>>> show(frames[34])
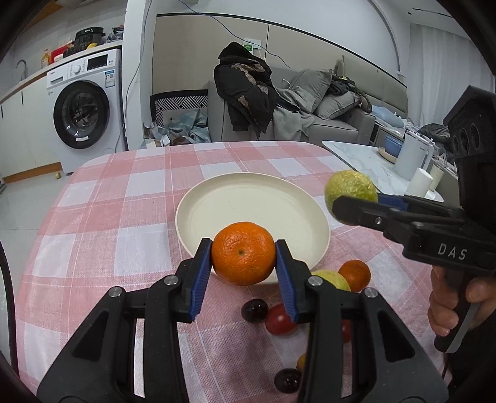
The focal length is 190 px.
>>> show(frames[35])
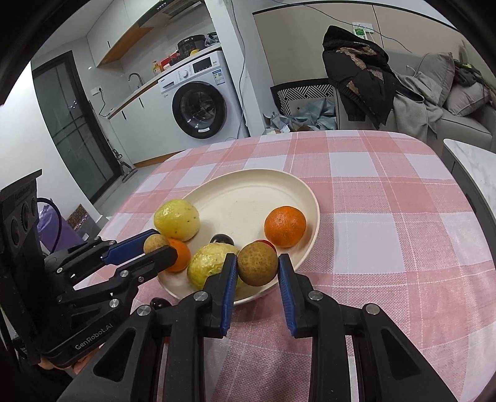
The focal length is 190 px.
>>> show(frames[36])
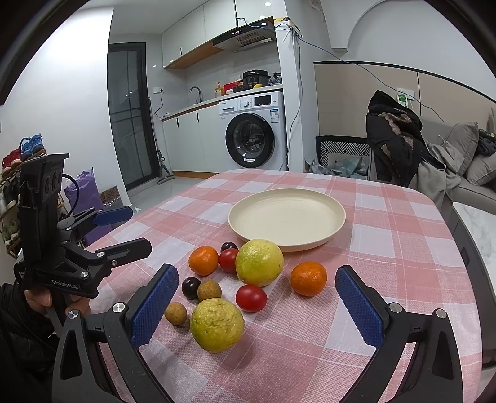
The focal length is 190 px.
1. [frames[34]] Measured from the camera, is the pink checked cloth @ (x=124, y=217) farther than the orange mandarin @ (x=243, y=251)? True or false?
true
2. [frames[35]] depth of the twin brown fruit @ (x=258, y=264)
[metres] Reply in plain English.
Estimated at 0.109 m.
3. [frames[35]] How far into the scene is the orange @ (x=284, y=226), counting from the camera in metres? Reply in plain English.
About 0.178 m from the camera.
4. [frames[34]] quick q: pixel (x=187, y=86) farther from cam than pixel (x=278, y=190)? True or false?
true
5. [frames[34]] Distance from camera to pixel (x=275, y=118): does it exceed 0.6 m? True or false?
true
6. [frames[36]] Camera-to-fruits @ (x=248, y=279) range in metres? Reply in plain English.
Roughly 0.200 m from the viewpoint.
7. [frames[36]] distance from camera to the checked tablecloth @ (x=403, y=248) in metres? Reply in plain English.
About 0.239 m from the camera.
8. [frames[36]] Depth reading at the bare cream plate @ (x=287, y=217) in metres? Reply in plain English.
The camera is 0.360 m from the bare cream plate @ (x=287, y=217).
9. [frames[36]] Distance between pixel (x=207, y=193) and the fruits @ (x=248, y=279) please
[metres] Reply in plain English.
Just about 0.383 m.
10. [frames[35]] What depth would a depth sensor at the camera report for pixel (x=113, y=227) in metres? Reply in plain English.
0.350 m from the camera.
